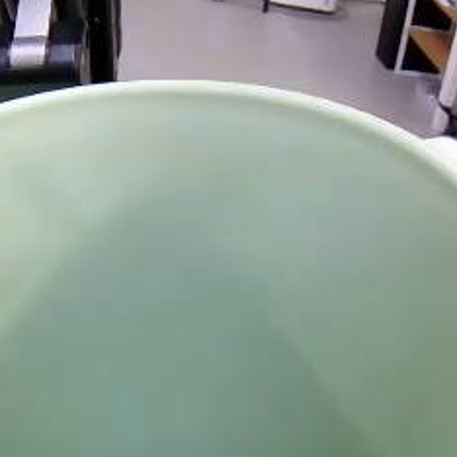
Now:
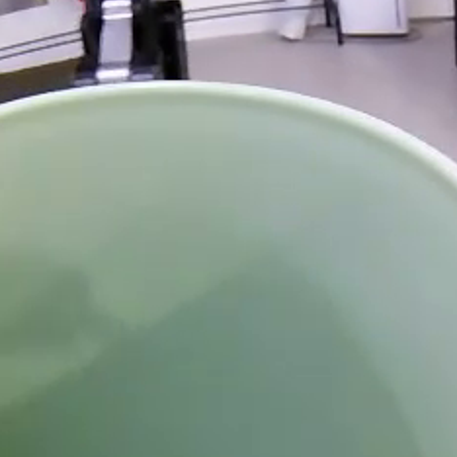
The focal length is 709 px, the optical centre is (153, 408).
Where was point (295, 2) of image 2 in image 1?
out of view
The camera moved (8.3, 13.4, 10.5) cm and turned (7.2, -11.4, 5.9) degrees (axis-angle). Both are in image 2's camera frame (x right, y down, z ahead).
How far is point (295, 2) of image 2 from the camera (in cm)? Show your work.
Match in image 1: out of view, so can't triangulate
Depth: about 313.8 cm
